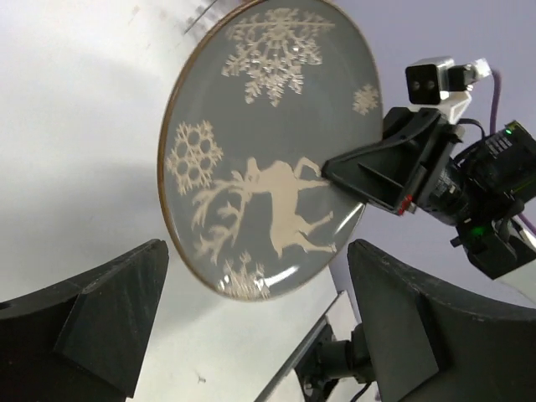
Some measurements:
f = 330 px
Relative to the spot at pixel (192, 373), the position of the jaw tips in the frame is higher.
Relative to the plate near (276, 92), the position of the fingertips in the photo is lower.
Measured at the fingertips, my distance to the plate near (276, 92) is 11.6 cm.
